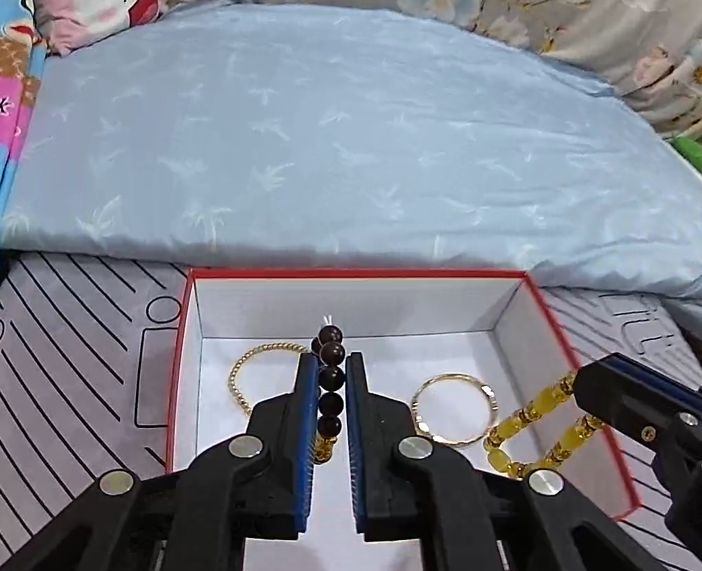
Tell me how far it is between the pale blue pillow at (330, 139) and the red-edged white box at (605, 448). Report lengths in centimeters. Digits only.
37.6
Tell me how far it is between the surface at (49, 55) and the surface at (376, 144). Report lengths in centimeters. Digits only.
59.6
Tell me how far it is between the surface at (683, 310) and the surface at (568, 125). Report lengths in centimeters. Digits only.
40.4
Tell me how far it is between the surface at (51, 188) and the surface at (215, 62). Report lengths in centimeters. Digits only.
35.7
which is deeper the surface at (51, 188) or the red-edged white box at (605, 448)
surface at (51, 188)
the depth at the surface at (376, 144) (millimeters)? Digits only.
436
